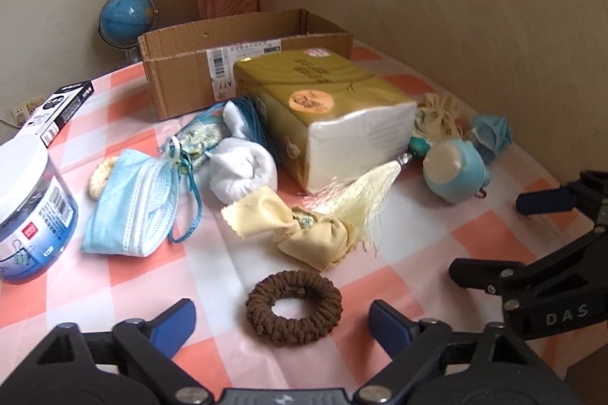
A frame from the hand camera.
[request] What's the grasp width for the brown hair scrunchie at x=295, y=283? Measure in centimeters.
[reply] About 5cm.
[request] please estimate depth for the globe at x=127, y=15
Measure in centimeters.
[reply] About 75cm.
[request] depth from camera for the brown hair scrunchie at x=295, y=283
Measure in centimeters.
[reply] About 16cm.
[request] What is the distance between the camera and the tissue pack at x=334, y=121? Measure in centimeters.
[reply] About 18cm.
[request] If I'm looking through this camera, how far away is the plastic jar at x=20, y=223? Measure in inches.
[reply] About 6in.
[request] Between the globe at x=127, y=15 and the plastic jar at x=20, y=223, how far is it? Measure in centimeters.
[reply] About 98cm.
